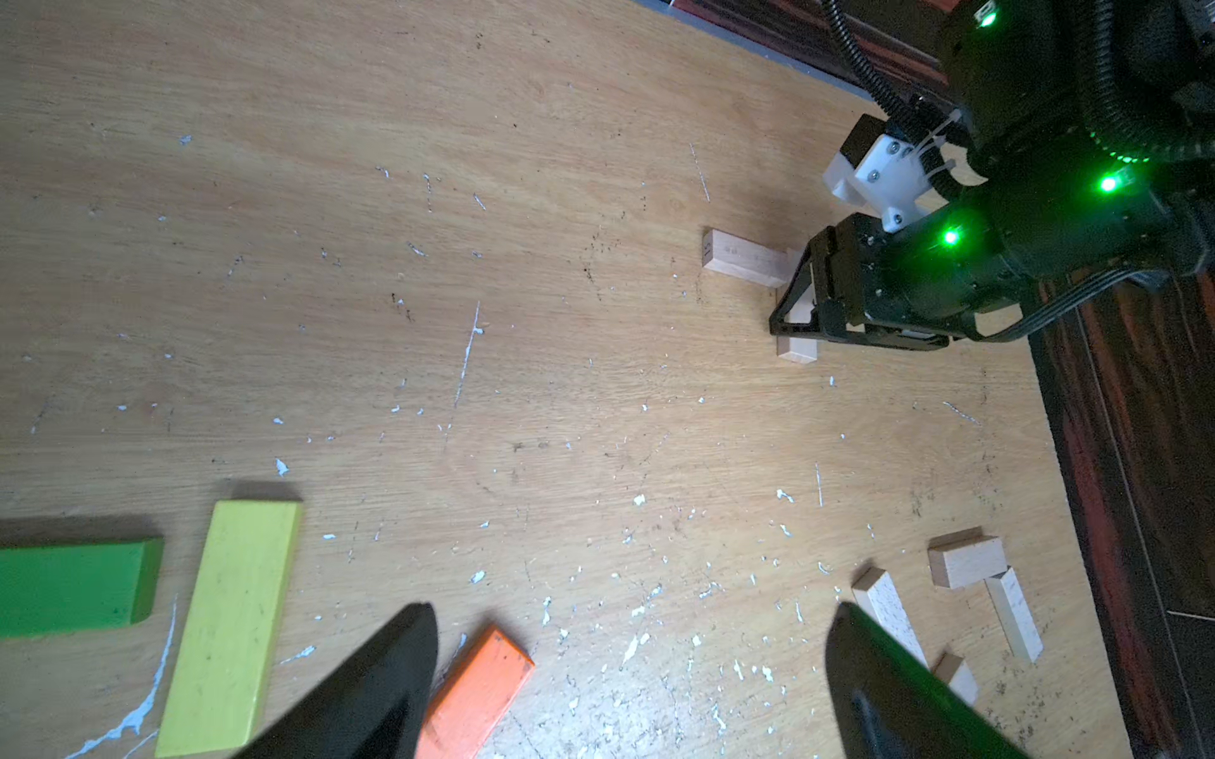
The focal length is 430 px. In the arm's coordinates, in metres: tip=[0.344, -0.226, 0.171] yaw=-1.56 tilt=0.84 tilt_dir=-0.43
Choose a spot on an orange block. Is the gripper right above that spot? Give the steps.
Orange block: at (483, 686)
Going straight down, the gripper lands at: (494, 555)
Offset right in the image ≈ -0.004 m
Offset up in the image ≈ -0.056 m
Image right, in the arm's axes = (cos(yaw), sin(yaw)) = (cos(-1.56), sin(-1.56)) = (0.011, -1.000)
Image up, in the arm's axes = (-sin(yaw), cos(yaw)) = (1.000, 0.011)
Move = offset right * image right + offset up * image up = -0.004 * (0.011, -1.000) + (-0.056) * (1.000, 0.011) = (-0.056, 0.003) m
Goal = tip + move = (0.344, -0.226) + (-0.056, 0.003) = (0.288, -0.223) m
Distance to move = sqrt((-0.056)^2 + 0.003^2) = 0.056 m
Lined up (within 0.02 m)? 0.056 >= 0.02, so no
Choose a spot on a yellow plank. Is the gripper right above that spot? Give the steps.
Yellow plank: at (217, 691)
Going straight down, the gripper lands at: (494, 555)
Offset right in the image ≈ -0.107 m
Offset up in the image ≈ -0.043 m
Image right, in the arm's axes = (cos(yaw), sin(yaw)) = (cos(-1.56), sin(-1.56)) = (0.011, -1.000)
Image up, in the arm's axes = (-sin(yaw), cos(yaw)) = (1.000, 0.011)
Move = offset right * image right + offset up * image up = -0.107 * (0.011, -1.000) + (-0.043) * (1.000, 0.011) = (-0.044, 0.107) m
Goal = tip + move = (0.344, -0.226) + (-0.044, 0.107) = (0.300, -0.119) m
Distance to move = sqrt((-0.044)^2 + 0.107^2) = 0.116 m
Lined up (within 0.02 m)? 0.116 >= 0.02, so no
